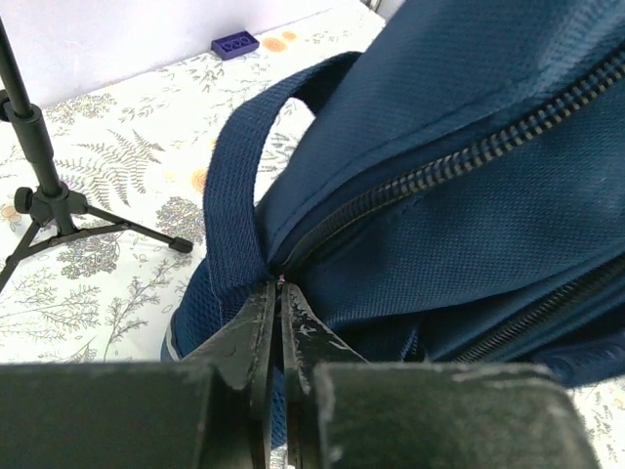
Operator: How far does the camera sit from pixel [454, 118]? Round it.
Robot: 10 cm
Operator: Is the gap between the camera and pixel [91, 345] smaller than 50 cm? (Y/N)
Robot: Y
Operator: Report the point-to-point distance between pixel [564, 212] and pixel [454, 118]. Round it.
Robot: 5 cm
Operator: Is pixel [501, 158] out past 5.2 cm from the camera? (Y/N)
Robot: Y
Operator: Depth reading at pixel [447, 333]? Round it.
Robot: 15 cm
Operator: Depth reading at pixel [564, 212]? Round it.
Robot: 12 cm
Operator: How long would a straight line from pixel [409, 85] to pixel [91, 345] be? Round it.
Robot: 33 cm
